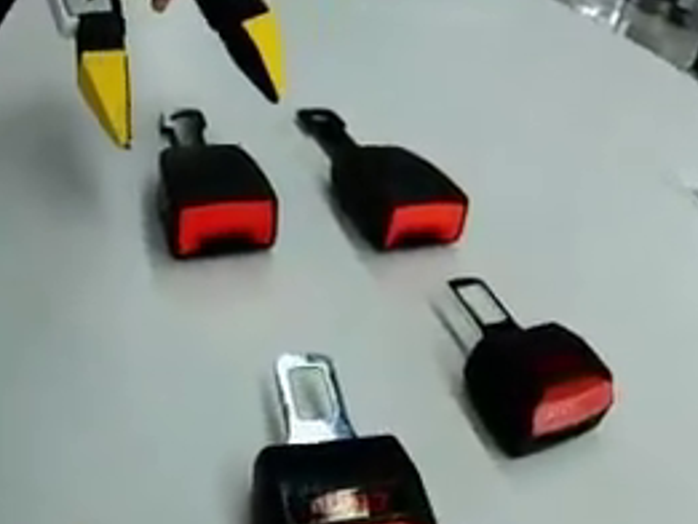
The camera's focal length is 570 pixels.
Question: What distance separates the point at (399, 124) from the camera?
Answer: The camera is 44.5 centimeters from the point at (399, 124).

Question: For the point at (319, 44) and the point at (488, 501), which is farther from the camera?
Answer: the point at (319, 44)

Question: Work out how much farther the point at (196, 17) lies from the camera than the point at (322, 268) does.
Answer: It's 34.7 centimeters deeper.

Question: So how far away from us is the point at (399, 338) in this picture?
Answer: 25.3 centimeters.

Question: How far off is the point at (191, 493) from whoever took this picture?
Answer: About 17.2 centimeters from the camera.

